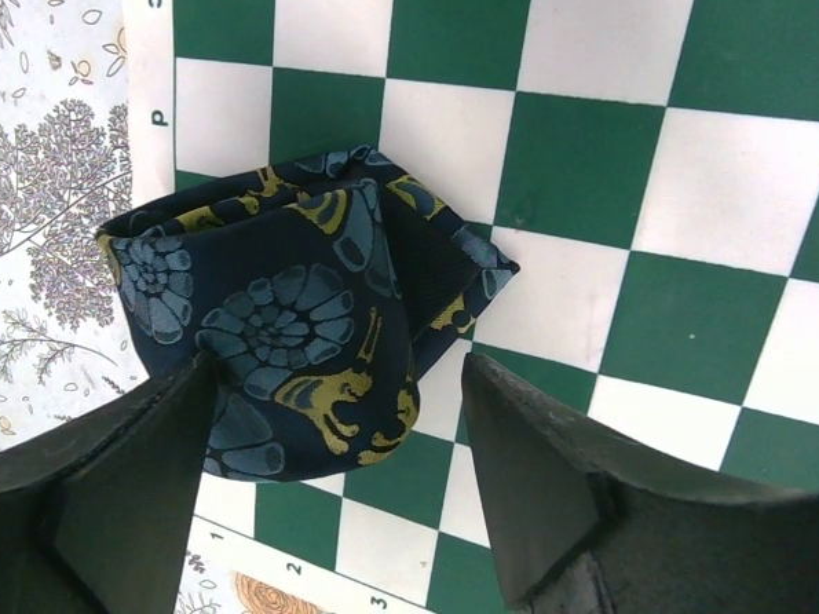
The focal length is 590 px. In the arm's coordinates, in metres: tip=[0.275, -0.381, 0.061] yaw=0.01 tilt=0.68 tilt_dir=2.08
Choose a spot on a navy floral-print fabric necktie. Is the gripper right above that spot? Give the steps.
Navy floral-print fabric necktie: at (304, 269)
Spot straight below the gripper: (337, 364)
Error right in the image ≈ -0.006 m
Error up in the image ≈ 0.025 m
Image right, in the arm's axes = (cos(yaw), sin(yaw)) = (cos(0.01), sin(0.01)) = (1.000, 0.010)
Image up, in the arm's axes = (-sin(yaw), cos(yaw)) = (-0.010, 1.000)
Move = error right × image right + error up × image up = -0.006 × (1.000, 0.010) + 0.025 × (-0.010, 1.000) = (-0.006, 0.025) m
Target = tip + move = (0.275, -0.381) + (-0.006, 0.025) = (0.269, -0.356) m
Distance to move = √((-0.006)² + 0.025²) = 0.026 m
Lined up (within 0.02 m)? 0.026 ≥ 0.02, so no
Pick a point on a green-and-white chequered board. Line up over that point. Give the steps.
Green-and-white chequered board: at (653, 108)
Spot straight below the gripper: (337, 364)
Error right in the image ≈ 0.068 m
Error up in the image ≈ 0.062 m
Image right, in the arm's axes = (cos(yaw), sin(yaw)) = (cos(0.01), sin(0.01)) = (1.000, 0.010)
Image up, in the arm's axes = (-sin(yaw), cos(yaw)) = (-0.010, 1.000)
Move = error right × image right + error up × image up = 0.068 × (1.000, 0.010) + 0.062 × (-0.010, 1.000) = (0.067, 0.063) m
Target = tip + move = (0.275, -0.381) + (0.067, 0.063) = (0.342, -0.318) m
Distance to move = √(0.067² + 0.063²) = 0.092 m
Lined up already (within 0.02 m)? 0.092 ≥ 0.02, so no
